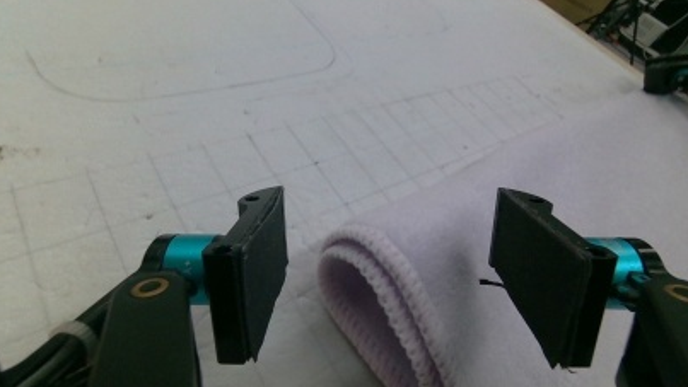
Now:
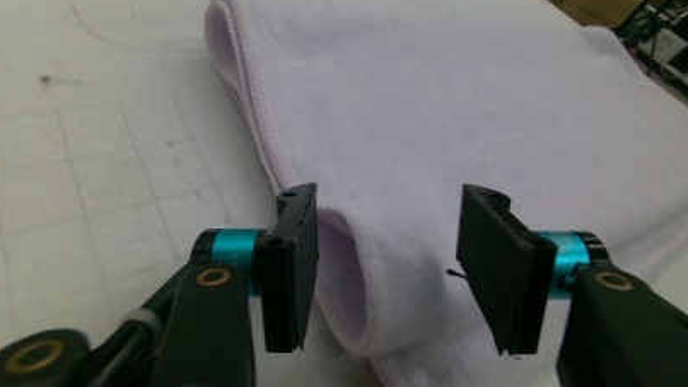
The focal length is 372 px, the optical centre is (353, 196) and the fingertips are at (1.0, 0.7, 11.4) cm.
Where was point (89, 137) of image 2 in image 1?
[52, 219]
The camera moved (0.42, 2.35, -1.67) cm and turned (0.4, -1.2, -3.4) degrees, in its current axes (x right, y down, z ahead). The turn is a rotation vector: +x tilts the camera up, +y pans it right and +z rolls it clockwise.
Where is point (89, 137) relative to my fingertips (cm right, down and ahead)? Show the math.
Same point in image 1: (52, 219)
Lens distortion: small
With the camera's turn undone = (52, 219) rotated by (-0.4, 1.2, 3.4) degrees = (64, 204)
Disparity in y = 204 - 137 = 67 px
Pixels from centre = 204 - 196 = 8 px
Depth = (focal length × move down - pixels from centre × move ahead) / disparity = (372 × 2.35 - 8 × (-1.67)) / 67 = (874.2 - (-13.36)) / 67 = 887.56 / 67 = 13.2 cm
Right of the camera = (x - centre x) × depth / focal length = (89 - 353) × 13.2 / 372 = -9.4 cm
Down from the camera = (y - centre y) × depth / focal length = (137 - 196) × 13.2 / 372 = -2.1 cm
From the fingertips = (right, down, depth) - fingertips = (-9.4, -2.1, 13.2) - (1.0, 0.7, 11.4) = (-10.4, -2.8, 1.8) cm
Between the fingers? no
